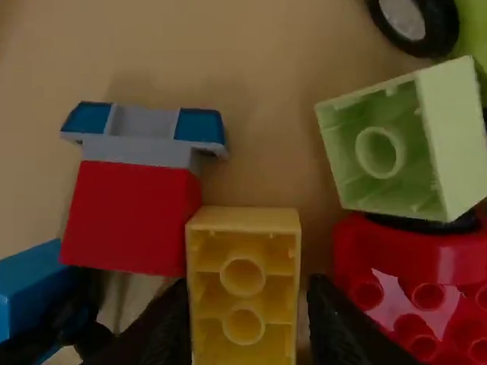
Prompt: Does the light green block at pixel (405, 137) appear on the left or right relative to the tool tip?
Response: Right

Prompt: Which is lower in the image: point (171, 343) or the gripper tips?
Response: Point (171, 343)

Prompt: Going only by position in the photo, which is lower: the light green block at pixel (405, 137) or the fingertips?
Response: The fingertips

